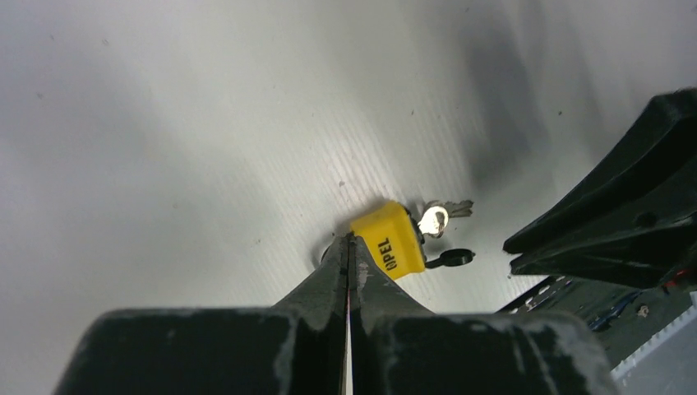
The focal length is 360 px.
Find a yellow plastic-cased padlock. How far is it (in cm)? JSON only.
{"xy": [383, 228], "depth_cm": 21.9}
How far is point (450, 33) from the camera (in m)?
0.247
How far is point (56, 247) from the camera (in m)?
0.194
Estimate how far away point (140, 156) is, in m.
0.202
